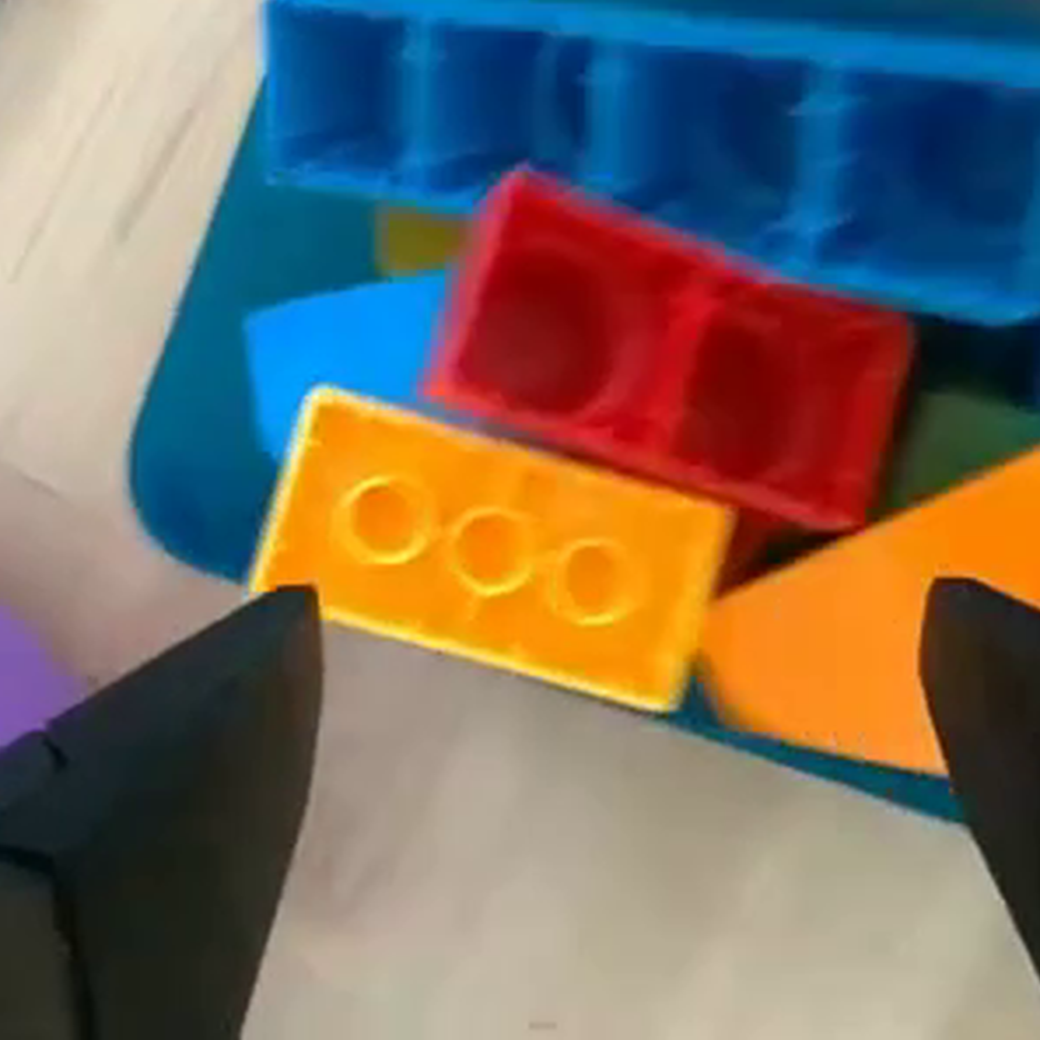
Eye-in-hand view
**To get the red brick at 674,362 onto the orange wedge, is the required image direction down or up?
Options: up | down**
down

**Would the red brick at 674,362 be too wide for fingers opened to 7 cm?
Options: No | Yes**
No

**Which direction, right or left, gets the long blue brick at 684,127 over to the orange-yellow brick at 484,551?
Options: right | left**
left

